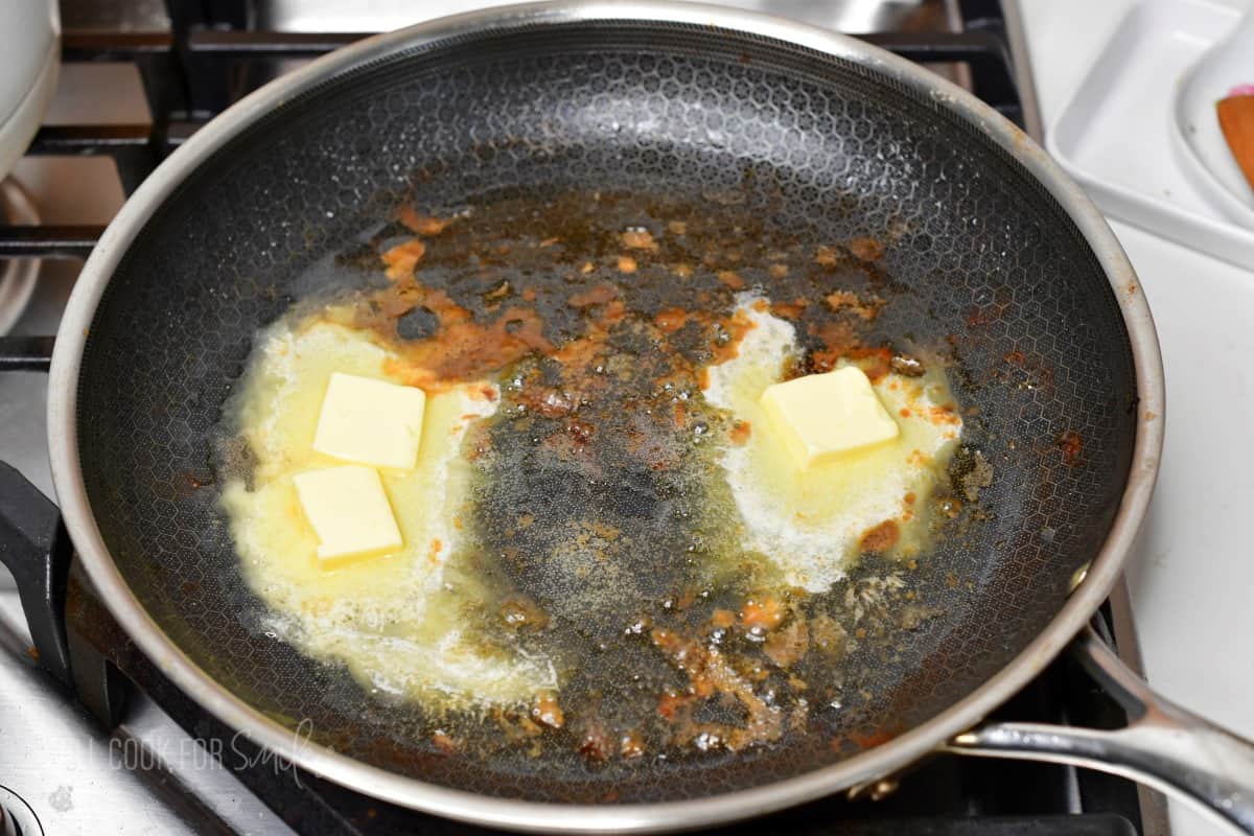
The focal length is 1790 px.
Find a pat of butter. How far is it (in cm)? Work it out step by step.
Pixel: (827, 415)
Endpoints: (766, 415), (891, 418)
Size in pixels = sqrt((891 - 766)**2 + (418 - 415)**2) = 125 px
Physical size ~ 3.5 cm
Distance from the camera = focal length * physical size / size in pixels = 1790 * 3.5 / 125 = 50.1 cm
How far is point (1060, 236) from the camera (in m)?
0.523
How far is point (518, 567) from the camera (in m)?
0.484
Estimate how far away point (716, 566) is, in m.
0.485
